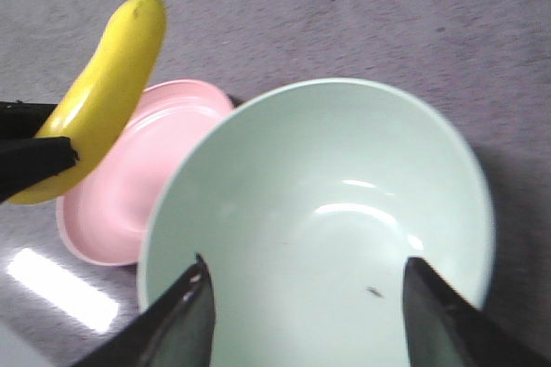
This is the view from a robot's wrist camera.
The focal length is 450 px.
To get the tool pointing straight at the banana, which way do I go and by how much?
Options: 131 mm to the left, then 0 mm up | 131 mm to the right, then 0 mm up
131 mm to the left, then 0 mm up
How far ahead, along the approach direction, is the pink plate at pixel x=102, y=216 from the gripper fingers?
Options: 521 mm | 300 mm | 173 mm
300 mm
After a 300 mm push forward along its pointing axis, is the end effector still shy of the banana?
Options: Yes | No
No
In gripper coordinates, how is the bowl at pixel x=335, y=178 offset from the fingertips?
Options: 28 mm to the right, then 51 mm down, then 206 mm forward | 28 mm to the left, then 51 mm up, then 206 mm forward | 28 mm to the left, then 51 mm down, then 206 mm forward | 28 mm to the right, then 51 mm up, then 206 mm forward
28 mm to the right, then 51 mm down, then 206 mm forward
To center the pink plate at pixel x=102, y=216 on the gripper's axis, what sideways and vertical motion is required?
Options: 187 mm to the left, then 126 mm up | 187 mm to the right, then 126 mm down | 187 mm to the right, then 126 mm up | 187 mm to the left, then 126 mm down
187 mm to the left, then 126 mm down
